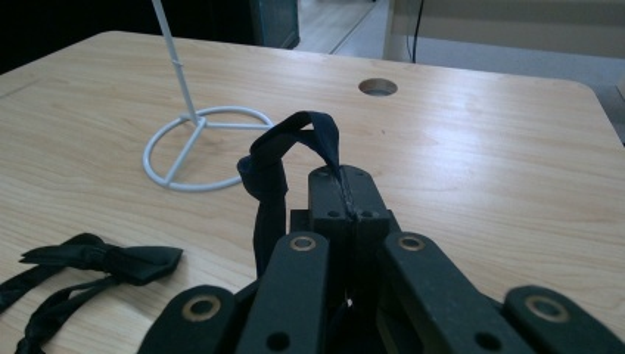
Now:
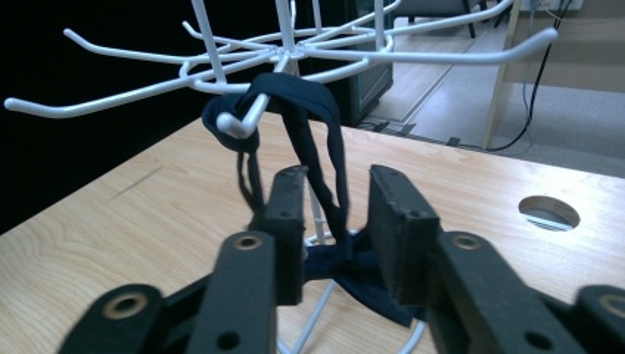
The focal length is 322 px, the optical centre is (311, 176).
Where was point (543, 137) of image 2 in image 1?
hidden
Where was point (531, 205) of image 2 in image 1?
[370, 86]
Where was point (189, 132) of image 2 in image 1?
[69, 52]
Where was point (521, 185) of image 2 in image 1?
[363, 73]
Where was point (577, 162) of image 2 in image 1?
hidden
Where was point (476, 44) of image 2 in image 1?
[376, 9]
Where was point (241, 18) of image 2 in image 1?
out of view
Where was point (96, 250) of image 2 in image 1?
out of view
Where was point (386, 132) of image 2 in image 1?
hidden
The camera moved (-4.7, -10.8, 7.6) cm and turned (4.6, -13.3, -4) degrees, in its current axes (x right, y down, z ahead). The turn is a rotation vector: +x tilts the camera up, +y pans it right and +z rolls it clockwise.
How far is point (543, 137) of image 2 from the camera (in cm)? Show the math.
Match in image 1: hidden, so can't triangulate
Estimated depth: about 145.4 cm
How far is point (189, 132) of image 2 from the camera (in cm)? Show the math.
Match in image 1: (69, 52)
Lens distortion: small
Without the rotation = (69, 52) rotated by (-4.6, 13.3, 4) degrees = (181, 82)
Parallax in y = 82 - 132 = -50 px
Pixels from centre = 82 - 176 = -94 px
Depth = (focal length * move down - pixels from centre * move ahead) / parallax = (322 * (-10.8) - (-94) * 7.6) / (-50) = (-3477.6 - (-714.4)) / (-50) = -2763.2 / (-50) = 55.3 cm
